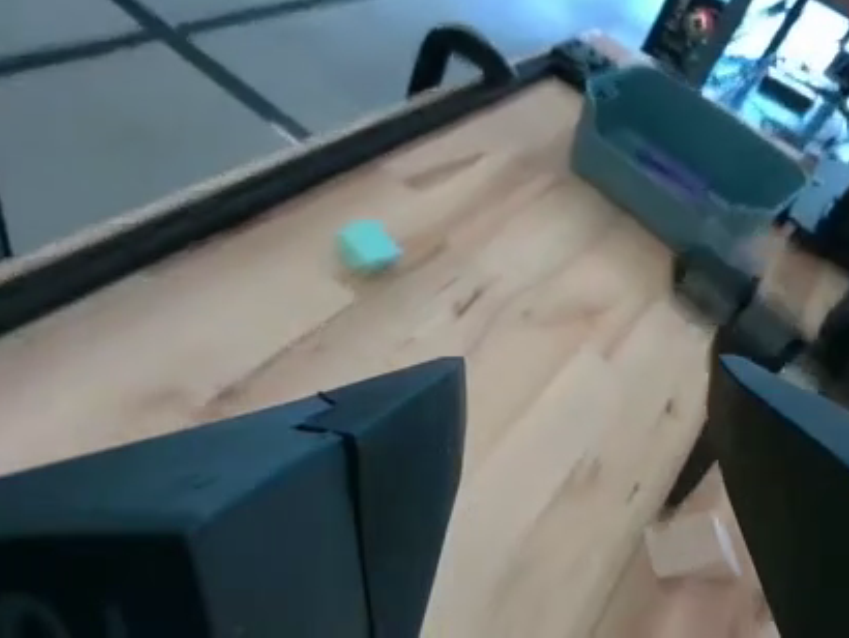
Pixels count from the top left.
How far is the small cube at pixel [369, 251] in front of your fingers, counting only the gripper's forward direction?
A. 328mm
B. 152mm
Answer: A
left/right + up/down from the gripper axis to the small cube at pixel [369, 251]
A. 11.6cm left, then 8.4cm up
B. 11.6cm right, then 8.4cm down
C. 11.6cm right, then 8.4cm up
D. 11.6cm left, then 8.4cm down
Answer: D
